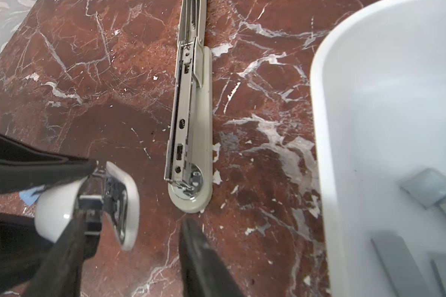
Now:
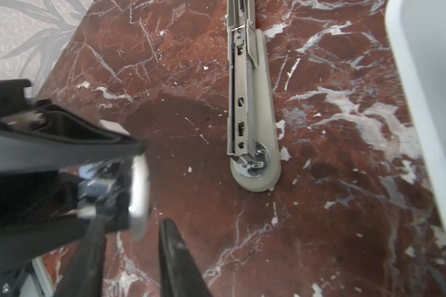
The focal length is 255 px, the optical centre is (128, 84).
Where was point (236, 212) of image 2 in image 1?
[169, 232]
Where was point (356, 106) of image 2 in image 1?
[281, 138]
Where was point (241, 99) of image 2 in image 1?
[183, 120]
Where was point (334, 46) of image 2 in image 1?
[270, 75]
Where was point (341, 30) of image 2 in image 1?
[277, 60]
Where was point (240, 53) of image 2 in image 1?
[187, 72]
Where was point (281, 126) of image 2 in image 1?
[216, 149]
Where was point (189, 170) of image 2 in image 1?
hidden
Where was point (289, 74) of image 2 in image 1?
[229, 97]
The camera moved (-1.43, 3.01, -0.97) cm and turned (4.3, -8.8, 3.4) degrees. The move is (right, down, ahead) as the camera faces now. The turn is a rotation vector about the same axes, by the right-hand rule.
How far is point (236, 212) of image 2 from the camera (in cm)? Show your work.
Match in image 1: (169, 232)
Lens distortion: small, but non-square pixels can throw off triangulation
Depth ≈ 20.1 cm
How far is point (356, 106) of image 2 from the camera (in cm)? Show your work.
Match in image 1: (281, 138)
Lens distortion: small
With the camera's turn undone = (281, 138) rotated by (-4.3, 8.8, -3.4) degrees = (348, 154)
Parallax in y = 154 - 106 = 48 px
Pixels from centre = 154 - 84 = 70 px
Depth = (focal length × move down - pixels from centre × move ahead) / parallax = (255 × 3.01 - 70 × (-0.97)) / 48 = (767.55 - (-67.9)) / 48 = 835.45 / 48 = 17.4 cm
